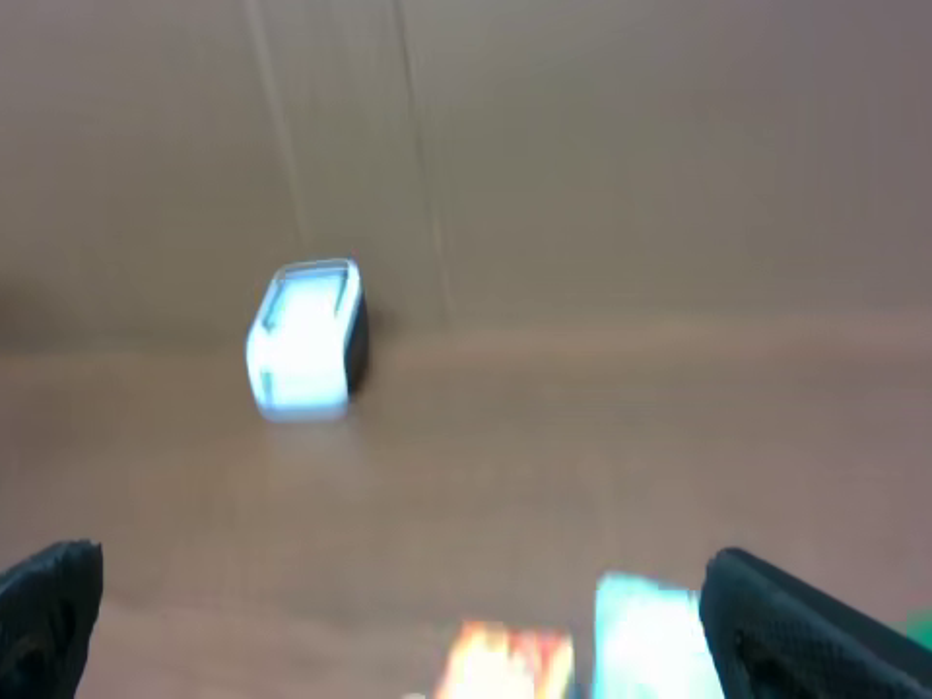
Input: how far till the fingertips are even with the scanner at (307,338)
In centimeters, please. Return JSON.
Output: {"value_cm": 41.6}
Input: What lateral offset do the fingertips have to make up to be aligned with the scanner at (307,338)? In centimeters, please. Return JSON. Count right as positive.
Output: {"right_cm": -8.5}
